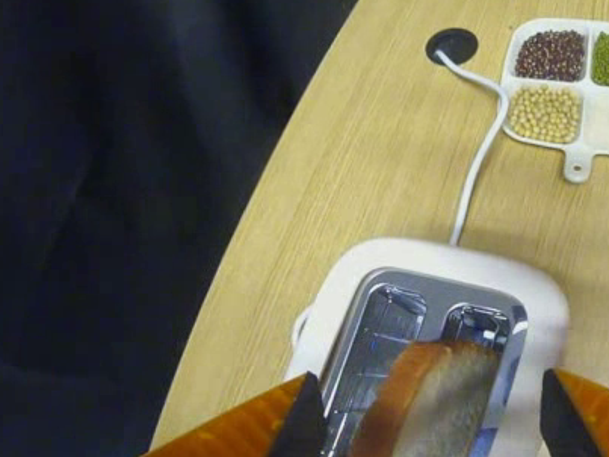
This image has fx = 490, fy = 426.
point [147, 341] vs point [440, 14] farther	point [147, 341]
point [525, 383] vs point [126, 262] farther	point [126, 262]
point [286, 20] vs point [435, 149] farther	point [286, 20]
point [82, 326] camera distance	81cm
